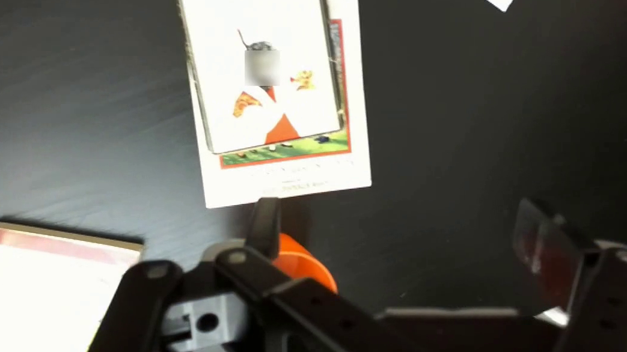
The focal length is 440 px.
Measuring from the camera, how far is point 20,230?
0.32 meters

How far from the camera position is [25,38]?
31.4 cm

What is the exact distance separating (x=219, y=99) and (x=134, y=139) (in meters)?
0.07

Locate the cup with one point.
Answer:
(306, 267)

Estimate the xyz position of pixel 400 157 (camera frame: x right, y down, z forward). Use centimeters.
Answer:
(7.7, -1.6, 39.0)

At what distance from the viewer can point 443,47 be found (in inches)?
14.96

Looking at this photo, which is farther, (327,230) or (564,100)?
(564,100)

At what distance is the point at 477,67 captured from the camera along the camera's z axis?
0.39 meters

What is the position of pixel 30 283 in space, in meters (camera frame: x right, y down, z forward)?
(-0.207, 0.079, 0.326)

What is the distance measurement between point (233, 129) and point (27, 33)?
15.9cm

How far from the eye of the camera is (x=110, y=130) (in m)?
0.34

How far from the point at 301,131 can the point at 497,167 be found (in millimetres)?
194

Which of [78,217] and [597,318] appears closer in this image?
[597,318]

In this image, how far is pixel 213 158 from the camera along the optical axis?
0.36 m

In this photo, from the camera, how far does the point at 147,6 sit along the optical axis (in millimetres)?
326

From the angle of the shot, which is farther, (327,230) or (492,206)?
(492,206)

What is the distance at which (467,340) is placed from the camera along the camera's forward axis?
0.292 ft

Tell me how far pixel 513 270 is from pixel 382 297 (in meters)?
0.14
